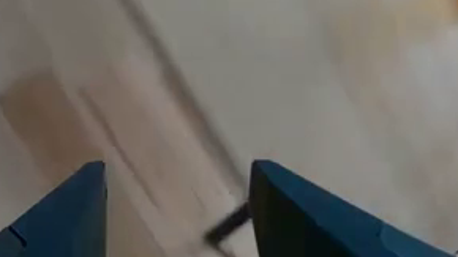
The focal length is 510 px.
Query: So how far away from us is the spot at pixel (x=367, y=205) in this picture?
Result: 20.4 cm.
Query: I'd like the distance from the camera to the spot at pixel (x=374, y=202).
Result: 20.5 cm.
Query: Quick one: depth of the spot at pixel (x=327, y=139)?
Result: 19.6 cm.
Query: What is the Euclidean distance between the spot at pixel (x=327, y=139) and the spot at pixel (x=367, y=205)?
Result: 3.0 cm.
